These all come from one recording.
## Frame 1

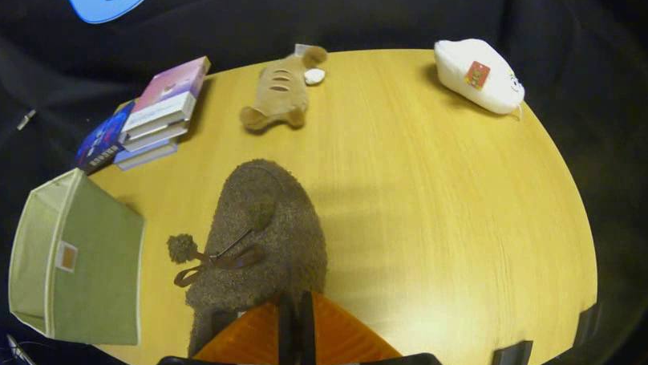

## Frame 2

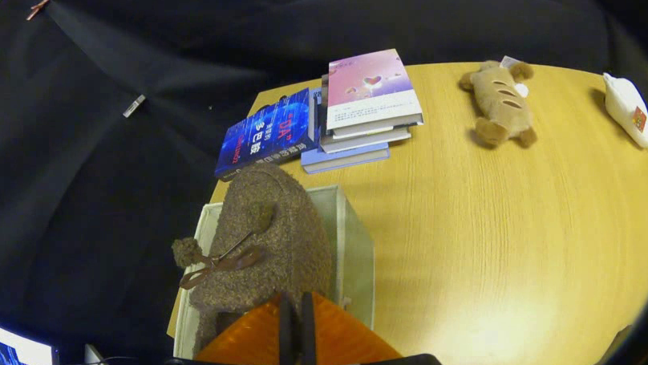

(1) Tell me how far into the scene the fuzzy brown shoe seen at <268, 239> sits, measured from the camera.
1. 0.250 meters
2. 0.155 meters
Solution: 2. 0.155 meters
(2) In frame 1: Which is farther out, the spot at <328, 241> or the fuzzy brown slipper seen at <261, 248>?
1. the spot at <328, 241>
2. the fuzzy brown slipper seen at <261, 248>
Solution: 1. the spot at <328, 241>
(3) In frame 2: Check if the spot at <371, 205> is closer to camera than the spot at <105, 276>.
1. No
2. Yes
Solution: 2. Yes
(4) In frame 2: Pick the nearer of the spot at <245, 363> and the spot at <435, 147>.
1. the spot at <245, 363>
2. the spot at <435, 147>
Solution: 1. the spot at <245, 363>
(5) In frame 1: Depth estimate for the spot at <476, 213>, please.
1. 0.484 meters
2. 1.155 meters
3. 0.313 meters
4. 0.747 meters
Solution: 3. 0.313 meters
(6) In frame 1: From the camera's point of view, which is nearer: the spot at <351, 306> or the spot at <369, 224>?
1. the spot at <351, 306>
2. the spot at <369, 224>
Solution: 1. the spot at <351, 306>
